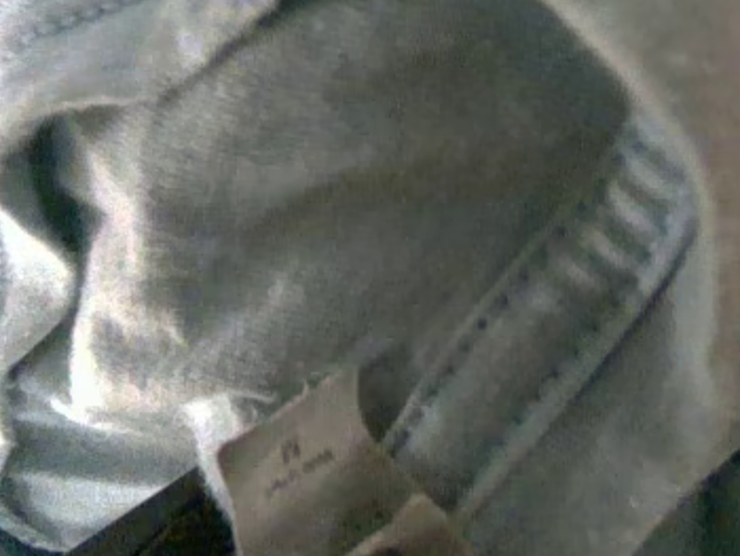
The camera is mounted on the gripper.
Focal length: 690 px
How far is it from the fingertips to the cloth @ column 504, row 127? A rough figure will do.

5 centimetres.

